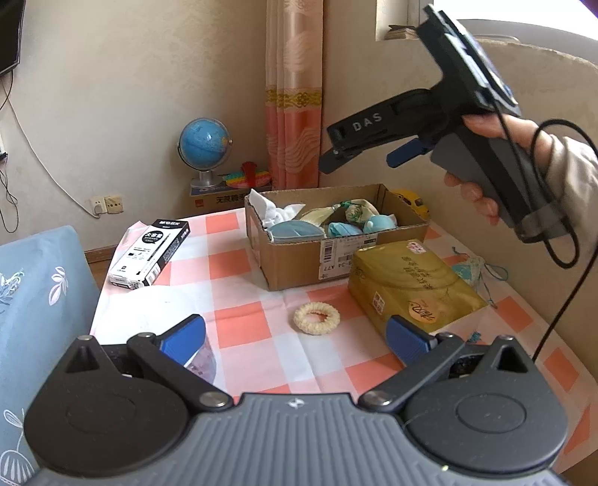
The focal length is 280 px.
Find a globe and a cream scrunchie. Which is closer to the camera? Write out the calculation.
Globe: at (204, 142), depth ≈ 95.9 cm
Cream scrunchie: at (329, 324), depth ≈ 27.5 cm
Comparison: 27.5 < 95.9
Closer: cream scrunchie
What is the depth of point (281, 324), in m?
0.291
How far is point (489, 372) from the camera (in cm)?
6.0
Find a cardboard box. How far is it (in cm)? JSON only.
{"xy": [138, 268], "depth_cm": 33.2}
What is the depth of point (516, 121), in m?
0.127
